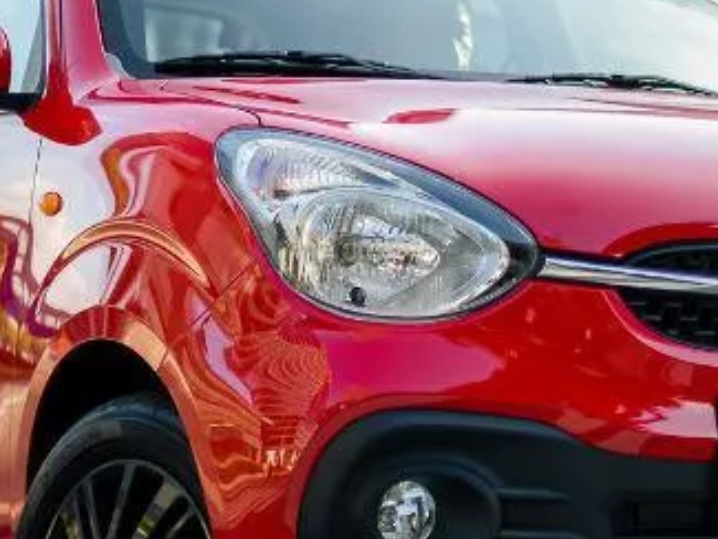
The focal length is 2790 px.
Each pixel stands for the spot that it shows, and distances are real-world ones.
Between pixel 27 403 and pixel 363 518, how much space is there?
1.06 m

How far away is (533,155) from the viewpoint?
14.7ft

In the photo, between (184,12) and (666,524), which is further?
(184,12)

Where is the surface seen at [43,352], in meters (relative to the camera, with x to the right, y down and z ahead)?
(-0.57, 0.15, 5.04)

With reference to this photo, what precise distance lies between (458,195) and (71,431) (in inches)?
36.4

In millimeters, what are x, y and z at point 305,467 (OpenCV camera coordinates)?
(-82, 304, 4291)

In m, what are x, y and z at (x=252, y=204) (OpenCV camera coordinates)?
(-0.17, -0.10, 4.48)

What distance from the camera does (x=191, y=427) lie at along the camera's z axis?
4511mm

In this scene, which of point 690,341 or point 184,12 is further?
point 184,12

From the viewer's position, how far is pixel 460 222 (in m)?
4.34

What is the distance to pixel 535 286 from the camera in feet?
14.1

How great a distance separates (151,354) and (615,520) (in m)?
0.84

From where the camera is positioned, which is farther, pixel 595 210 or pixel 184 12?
pixel 184 12

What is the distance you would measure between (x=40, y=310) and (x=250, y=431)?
808mm

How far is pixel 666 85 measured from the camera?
560cm

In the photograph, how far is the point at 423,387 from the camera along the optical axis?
4250 mm

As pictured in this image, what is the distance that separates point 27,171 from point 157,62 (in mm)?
316

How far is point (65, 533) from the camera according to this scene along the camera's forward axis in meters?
4.93

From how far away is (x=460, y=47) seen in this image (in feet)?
18.1

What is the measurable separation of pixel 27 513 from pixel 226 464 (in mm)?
693

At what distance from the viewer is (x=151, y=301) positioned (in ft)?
15.3
